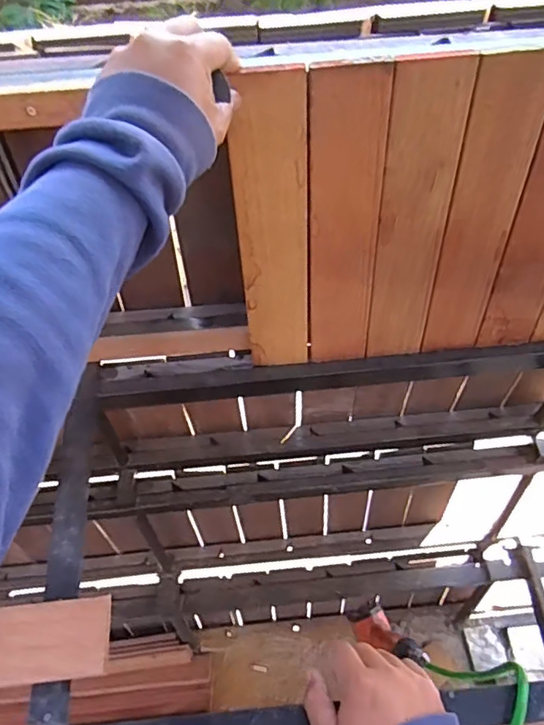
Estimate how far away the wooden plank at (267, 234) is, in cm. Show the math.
Opposite edges: (267, 72), (267, 365)
True span ≈ 28.8 cm
Span in the image = 365 − 72 = 293 px
Focal length ≈ 560 px
Distance = focal length × true span / span in the image = 560 × 28.8 / 293 = 55.0 cm
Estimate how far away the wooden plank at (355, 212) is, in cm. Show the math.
Opposite edges: (350, 65), (350, 357)
True span ≈ 28.9 cm
Span in the image = 357 − 65 = 292 px
Distance = focal length × true span / span in the image = 560 × 28.9 / 292 = 55.4 cm
